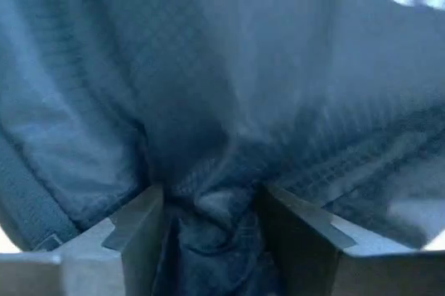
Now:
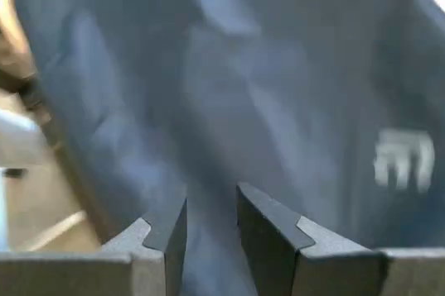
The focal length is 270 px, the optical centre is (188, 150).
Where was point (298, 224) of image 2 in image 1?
on the gripper
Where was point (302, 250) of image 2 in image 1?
on the gripper
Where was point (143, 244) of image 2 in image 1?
on the gripper
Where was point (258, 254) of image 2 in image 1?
on the gripper
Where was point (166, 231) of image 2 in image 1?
on the gripper
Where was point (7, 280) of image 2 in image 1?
on the gripper
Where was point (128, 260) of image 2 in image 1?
on the gripper
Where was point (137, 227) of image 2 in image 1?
on the gripper
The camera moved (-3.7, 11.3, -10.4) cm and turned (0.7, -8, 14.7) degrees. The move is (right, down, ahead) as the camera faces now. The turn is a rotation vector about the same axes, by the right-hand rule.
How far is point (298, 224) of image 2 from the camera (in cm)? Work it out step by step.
Match in image 1: it moves with the camera, so can't triangulate
Estimated depth: about 6.9 cm
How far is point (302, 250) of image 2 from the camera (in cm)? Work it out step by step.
Match in image 1: it moves with the camera, so can't triangulate
Estimated depth: about 5.8 cm
